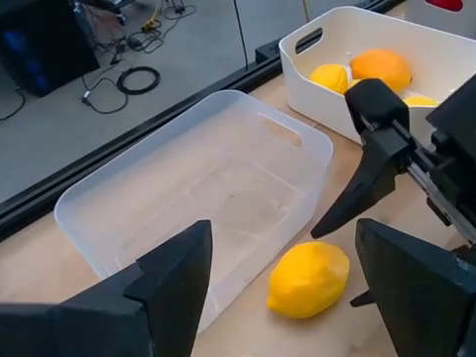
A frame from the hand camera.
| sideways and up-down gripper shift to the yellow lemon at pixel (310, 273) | 32 mm right, then 87 mm down |
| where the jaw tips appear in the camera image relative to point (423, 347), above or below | above |
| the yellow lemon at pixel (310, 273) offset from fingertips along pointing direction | 101 mm |
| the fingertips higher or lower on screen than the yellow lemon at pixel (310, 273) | higher |
